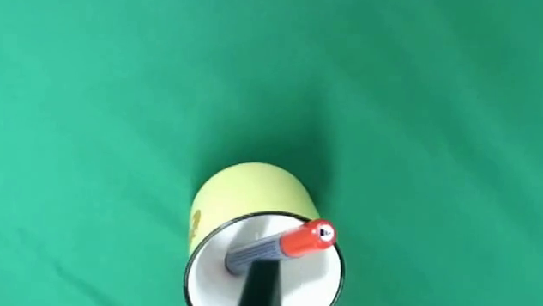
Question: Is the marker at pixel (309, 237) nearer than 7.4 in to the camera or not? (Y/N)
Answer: N.

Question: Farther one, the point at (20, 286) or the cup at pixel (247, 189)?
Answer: The point at (20, 286).

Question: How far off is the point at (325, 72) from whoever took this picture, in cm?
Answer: 41.2 cm.

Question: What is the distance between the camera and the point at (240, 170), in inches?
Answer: 16.5 in.

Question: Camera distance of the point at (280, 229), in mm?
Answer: 389 mm.

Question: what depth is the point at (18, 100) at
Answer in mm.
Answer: 400 mm.

